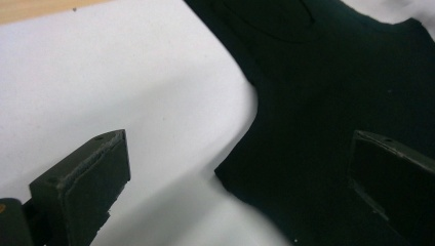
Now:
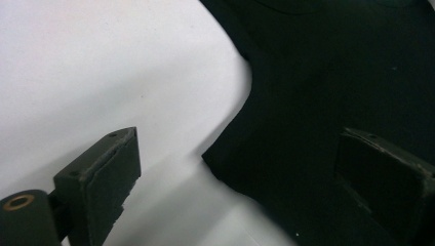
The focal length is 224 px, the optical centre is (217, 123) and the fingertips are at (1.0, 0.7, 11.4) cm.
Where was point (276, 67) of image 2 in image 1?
[279, 92]
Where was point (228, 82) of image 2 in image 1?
[235, 105]
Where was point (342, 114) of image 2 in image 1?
[339, 134]
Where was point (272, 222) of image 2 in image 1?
[275, 230]
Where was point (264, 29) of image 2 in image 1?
[269, 57]
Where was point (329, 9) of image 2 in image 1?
[329, 37]
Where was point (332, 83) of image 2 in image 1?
[331, 106]
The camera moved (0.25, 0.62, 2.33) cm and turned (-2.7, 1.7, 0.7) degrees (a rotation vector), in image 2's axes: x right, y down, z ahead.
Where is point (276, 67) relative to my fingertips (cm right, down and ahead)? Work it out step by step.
In image 1: (279, 92)
Lens distortion: small
With the camera's turn undone = (279, 92) rotated by (2.7, -1.7, -0.7) degrees = (272, 81)
Shift in y = 81 - 67 = 14 px
Pixels from centre = 81 - 123 = -42 px
Depth = (focal length * move down - pixels from centre * move ahead) / shift = (224 * 0.62 - (-42) * 2.33) / 14 = (138.88 - (-97.86)) / 14 = 236.74 / 14 = 16.9 cm
Right of the camera = (x - centre x) * depth / focal length = (276 - 217) * 16.9 / 224 = 4.5 cm
Down from the camera = (y - centre y) * depth / focal length = (67 - 123) * 16.9 / 224 = -4.2 cm
From the fingertips = (right, down, depth) - fingertips = (4.5, -4.2, 16.9) - (1.0, 0.7, 11.4) = (3.5, -4.9, 5.5) cm
Would the fingertips close on that exact spot? no
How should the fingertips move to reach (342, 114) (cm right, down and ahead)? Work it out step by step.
In image 1: (339, 134)
Lens distortion: small, but the point shifts too little to triangulate reliably
Depth by eye: about 17.3 cm
Right of the camera = (x - centre x) * depth / focal length = (342 - 217) * 17.3 / 224 = 9.7 cm
Down from the camera = (y - centre y) * depth / focal length = (114 - 123) * 17.3 / 224 = -0.7 cm
From the fingertips = (right, down, depth) - fingertips = (9.7, -0.7, 17.3) - (1.0, 0.7, 11.4) = (8.7, -1.4, 5.9) cm
Would the fingertips close on that exact spot? no
